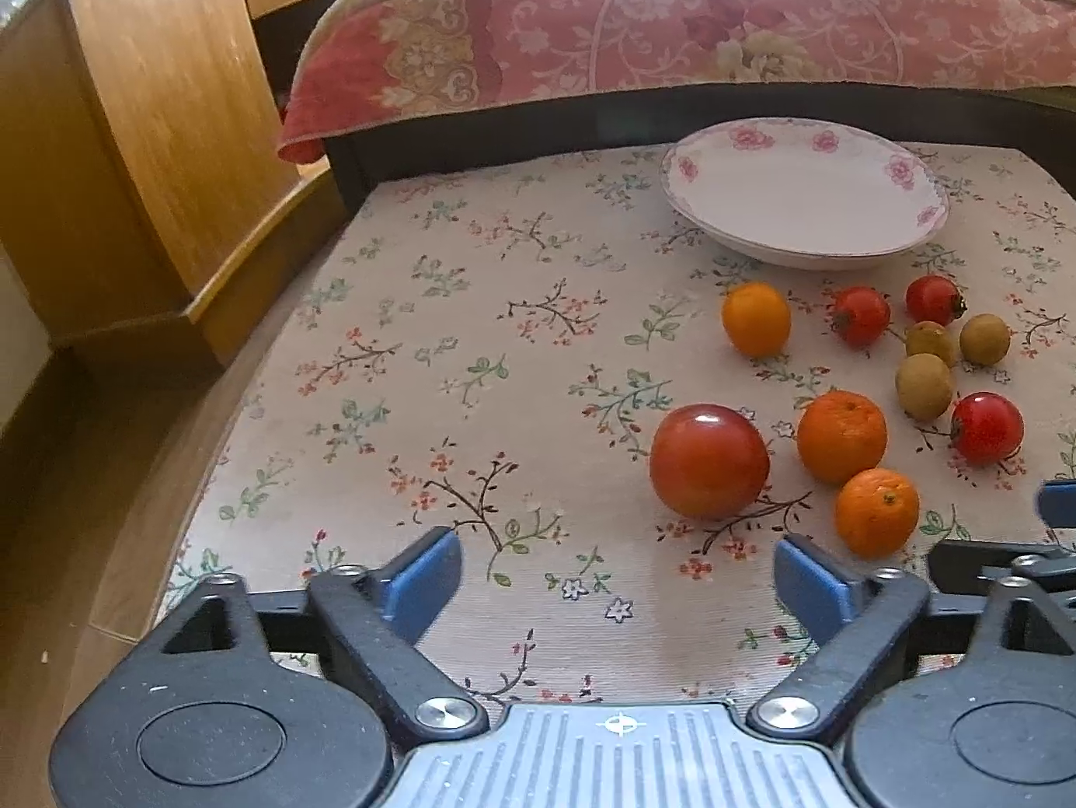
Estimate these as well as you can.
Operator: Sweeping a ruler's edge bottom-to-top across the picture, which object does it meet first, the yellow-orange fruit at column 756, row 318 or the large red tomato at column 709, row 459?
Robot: the large red tomato
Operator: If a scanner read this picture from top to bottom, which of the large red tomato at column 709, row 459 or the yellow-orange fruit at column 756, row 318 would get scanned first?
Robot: the yellow-orange fruit
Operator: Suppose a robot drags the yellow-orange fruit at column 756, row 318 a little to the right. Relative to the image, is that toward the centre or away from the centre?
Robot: away from the centre
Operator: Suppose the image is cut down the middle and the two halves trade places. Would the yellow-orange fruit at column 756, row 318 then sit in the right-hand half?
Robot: no
